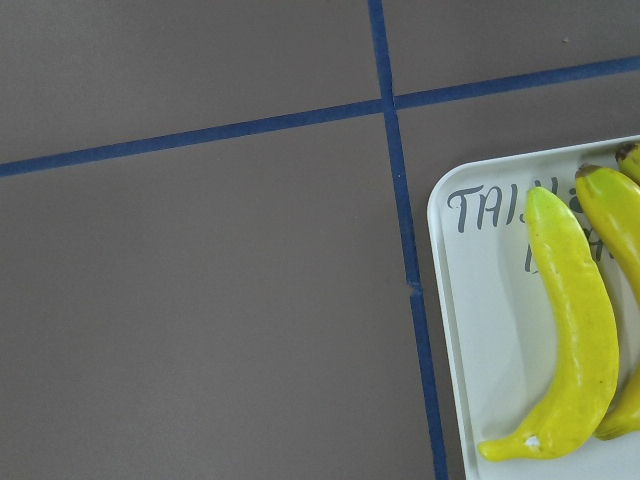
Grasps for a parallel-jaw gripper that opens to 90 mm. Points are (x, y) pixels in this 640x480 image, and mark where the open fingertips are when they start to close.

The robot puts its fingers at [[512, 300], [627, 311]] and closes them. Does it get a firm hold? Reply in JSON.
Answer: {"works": true}

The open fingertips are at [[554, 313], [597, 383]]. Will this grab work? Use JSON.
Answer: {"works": false, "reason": "too_narrow"}

